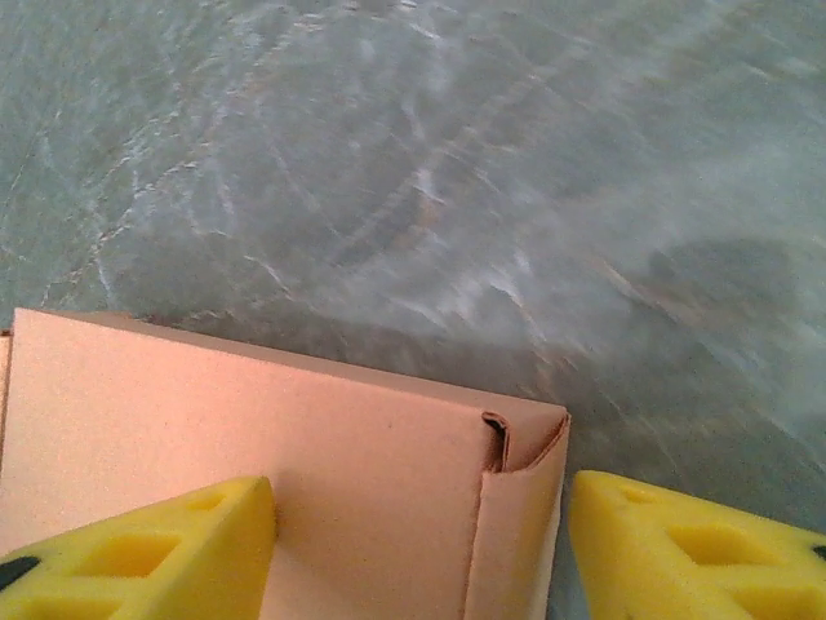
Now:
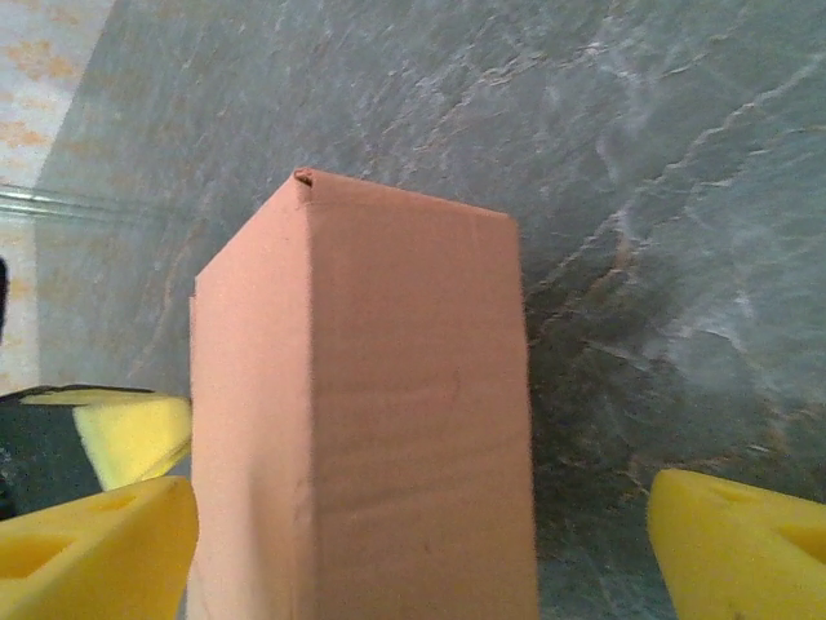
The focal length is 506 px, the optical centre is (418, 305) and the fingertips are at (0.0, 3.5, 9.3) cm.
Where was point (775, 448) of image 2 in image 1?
[539, 390]
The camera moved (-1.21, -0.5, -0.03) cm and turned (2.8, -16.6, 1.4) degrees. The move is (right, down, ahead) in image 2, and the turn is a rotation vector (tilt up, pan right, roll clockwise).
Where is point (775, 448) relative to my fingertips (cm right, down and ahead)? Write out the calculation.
Same point in image 1: (539, 390)
Lens distortion: small
Without the rotation = (539, 390) rotated by (-2.8, 16.6, -1.4) degrees = (716, 423)
Shift in x = 716 − 775 = -59 px
Pixels from centre = 716 − 418 = 298 px
Depth = (focal length × move right − pixels from centre × move ahead) / shift = (506 × (-1.21) − 298 × (-0.03)) / (-59) = (-612.26 − (-8.94)) / (-59) = -603.32 / (-59) = 10.2 cm
Right of the camera = (x − centre x) × depth / focal length = (775 − 418) × 10.2 / 506 = 7.2 cm
Down from the camera = (y − centre y) × depth / focal length = (448 − 305) × 10.2 / 506 = 2.9 cm
Offset = (right, down, depth) − fingertips = (7.2, 2.9, 10.2) − (0.0, 3.5, 9.3) = (7.2, -0.6, 0.9) cm
Between the fingers? no
